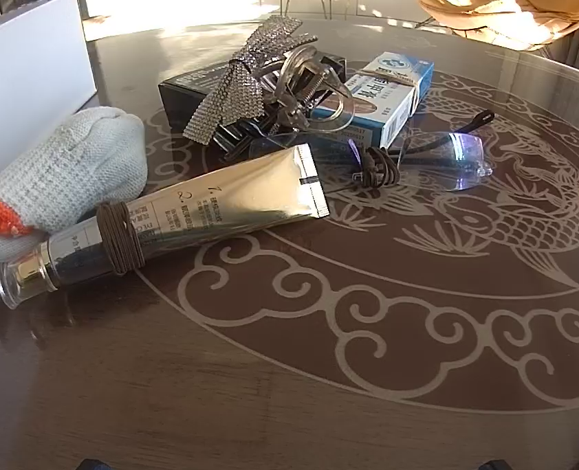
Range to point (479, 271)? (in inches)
Roughly 7.0in.
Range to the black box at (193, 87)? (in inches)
Roughly 9.9in.
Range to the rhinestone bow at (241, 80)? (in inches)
Roughly 7.8in.
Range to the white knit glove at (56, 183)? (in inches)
Roughly 6.8in.
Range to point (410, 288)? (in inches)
Roughly 6.8in.
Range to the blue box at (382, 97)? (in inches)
Roughly 9.4in.
